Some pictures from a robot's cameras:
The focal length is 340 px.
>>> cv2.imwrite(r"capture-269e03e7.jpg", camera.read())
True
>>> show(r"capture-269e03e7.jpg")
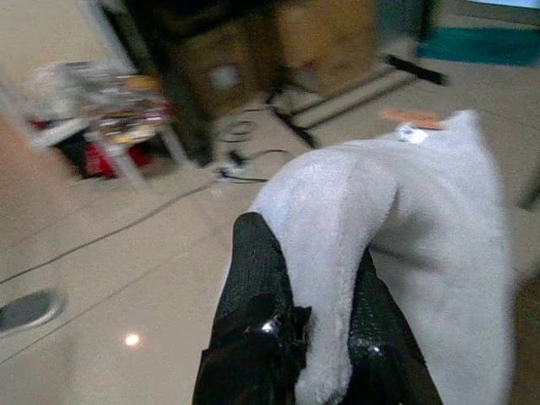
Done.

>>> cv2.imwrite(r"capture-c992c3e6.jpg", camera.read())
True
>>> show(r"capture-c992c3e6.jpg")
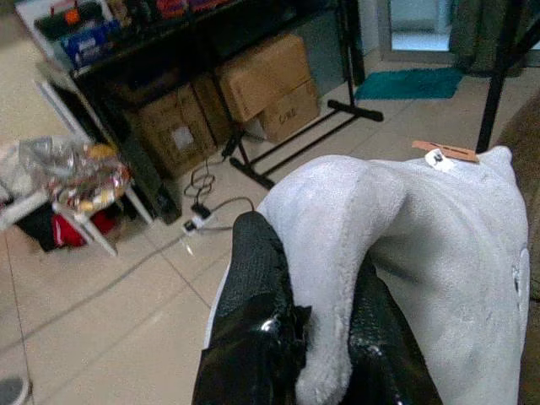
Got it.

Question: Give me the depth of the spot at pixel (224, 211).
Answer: 138.7 centimetres.

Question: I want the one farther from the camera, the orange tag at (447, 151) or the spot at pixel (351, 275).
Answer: The orange tag at (447, 151).

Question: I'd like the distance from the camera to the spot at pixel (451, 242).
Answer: 9.5 centimetres.

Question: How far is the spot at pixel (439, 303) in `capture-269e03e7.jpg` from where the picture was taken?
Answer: 10.6 centimetres.

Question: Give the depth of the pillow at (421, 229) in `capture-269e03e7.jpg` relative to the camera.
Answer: 10.2 centimetres.

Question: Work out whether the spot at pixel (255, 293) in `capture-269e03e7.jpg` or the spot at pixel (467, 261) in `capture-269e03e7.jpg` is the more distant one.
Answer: The spot at pixel (467, 261) in `capture-269e03e7.jpg`.

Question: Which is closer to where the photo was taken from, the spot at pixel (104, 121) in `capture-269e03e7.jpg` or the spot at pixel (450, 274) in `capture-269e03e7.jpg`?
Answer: The spot at pixel (450, 274) in `capture-269e03e7.jpg`.

